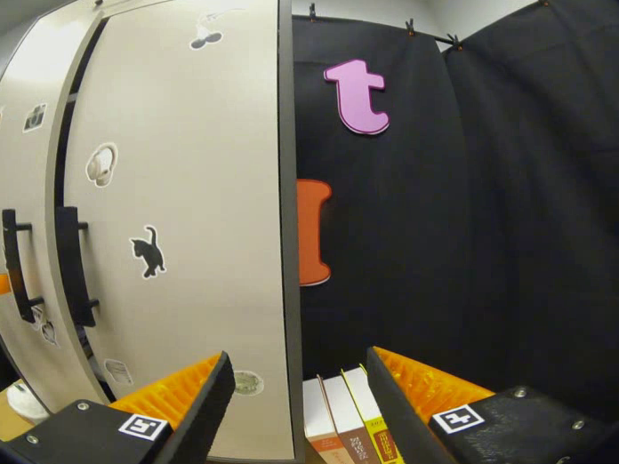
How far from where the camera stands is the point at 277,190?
0.273 m

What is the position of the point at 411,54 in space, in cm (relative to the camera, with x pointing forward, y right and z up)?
(91.1, 43.5, 81.9)

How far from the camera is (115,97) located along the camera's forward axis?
234mm

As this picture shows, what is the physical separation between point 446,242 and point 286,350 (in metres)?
0.769

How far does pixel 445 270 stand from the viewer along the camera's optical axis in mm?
877

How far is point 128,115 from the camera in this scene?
23.9 centimetres

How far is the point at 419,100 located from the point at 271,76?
0.854 metres

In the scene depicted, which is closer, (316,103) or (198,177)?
(198,177)

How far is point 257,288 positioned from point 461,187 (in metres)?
0.871

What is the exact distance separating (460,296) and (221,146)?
934mm

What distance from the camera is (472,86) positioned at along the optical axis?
82.1 centimetres

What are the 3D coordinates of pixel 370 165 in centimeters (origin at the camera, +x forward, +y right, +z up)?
(87.3, 19.6, 23.7)

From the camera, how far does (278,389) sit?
0.292 m

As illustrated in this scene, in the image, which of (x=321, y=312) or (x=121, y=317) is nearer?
(x=121, y=317)

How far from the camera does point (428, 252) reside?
87.8cm

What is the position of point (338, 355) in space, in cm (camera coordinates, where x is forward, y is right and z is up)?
(88.0, 10.2, -47.1)

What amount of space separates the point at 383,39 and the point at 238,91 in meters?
1.062

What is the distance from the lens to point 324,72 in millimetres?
877

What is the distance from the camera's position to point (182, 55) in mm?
244

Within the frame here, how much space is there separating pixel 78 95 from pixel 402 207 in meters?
0.878

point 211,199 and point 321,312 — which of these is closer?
point 211,199
